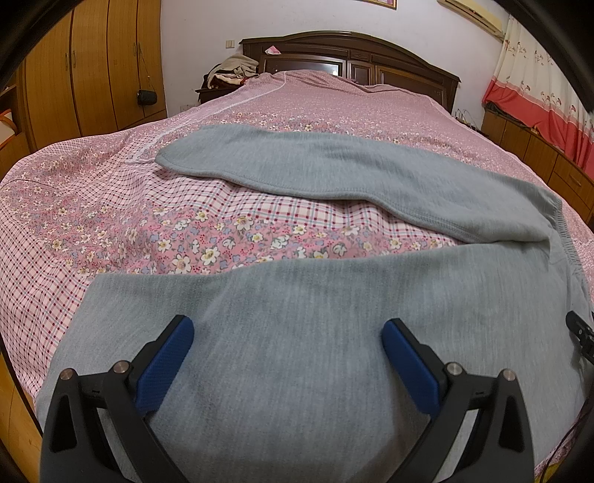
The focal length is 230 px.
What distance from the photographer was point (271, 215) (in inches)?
5.96

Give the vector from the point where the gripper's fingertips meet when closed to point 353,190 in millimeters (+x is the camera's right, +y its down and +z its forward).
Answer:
(48, -81, 24)

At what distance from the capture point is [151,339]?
0.316 ft

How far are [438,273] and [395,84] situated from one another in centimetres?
220.3

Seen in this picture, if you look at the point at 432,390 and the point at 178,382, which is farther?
the point at 178,382

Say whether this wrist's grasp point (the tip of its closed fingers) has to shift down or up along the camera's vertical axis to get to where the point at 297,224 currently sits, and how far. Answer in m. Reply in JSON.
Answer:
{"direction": "up", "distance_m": 0.054}

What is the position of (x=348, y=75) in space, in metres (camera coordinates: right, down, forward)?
(0.523, -1.540, 1.456)

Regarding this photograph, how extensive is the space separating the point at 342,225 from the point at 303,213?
1.10 inches

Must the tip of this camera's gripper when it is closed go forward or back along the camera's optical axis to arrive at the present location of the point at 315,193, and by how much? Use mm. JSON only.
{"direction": "forward", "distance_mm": 28}

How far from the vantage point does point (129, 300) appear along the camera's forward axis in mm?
111

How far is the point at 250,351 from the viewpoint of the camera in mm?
93

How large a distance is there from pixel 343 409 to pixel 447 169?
259mm

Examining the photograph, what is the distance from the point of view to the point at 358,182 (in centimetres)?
15.8

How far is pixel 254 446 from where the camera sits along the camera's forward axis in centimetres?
6.4

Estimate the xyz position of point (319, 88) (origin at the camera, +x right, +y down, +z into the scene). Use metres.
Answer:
(0.187, -0.986, 1.084)

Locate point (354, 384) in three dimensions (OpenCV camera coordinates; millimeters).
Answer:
(29, 56, 83)

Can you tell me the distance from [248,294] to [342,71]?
213.1 centimetres

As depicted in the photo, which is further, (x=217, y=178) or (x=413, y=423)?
(x=217, y=178)

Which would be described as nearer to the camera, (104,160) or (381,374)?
(381,374)

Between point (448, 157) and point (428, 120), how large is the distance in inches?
21.66

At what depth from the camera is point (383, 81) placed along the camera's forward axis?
4.730 ft

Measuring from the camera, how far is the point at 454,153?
25.5cm

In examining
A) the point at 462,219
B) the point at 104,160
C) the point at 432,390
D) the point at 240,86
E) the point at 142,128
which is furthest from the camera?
the point at 240,86

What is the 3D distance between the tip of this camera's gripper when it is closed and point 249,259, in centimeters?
3.8

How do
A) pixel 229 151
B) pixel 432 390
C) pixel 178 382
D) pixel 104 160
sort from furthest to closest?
1. pixel 104 160
2. pixel 229 151
3. pixel 178 382
4. pixel 432 390

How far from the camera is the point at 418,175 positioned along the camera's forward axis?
173 mm

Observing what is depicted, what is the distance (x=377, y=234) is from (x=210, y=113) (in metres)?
0.427
